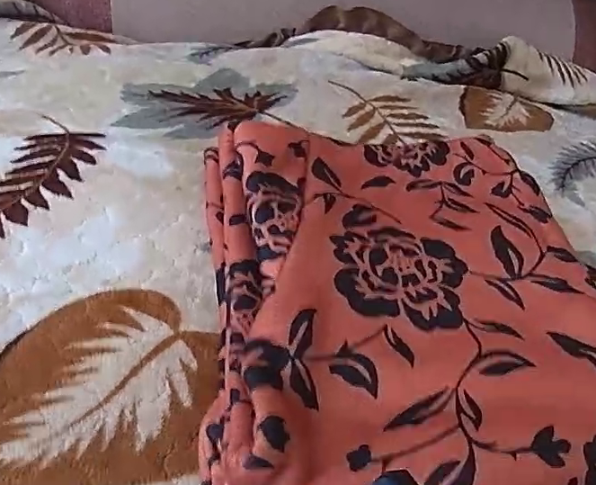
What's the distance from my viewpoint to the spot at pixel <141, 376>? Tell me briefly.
Roughly 24.7 cm from the viewpoint.
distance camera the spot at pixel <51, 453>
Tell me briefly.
20.4 cm or so.
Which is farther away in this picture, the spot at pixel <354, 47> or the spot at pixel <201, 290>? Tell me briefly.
I think the spot at pixel <354, 47>.
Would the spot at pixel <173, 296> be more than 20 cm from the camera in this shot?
yep
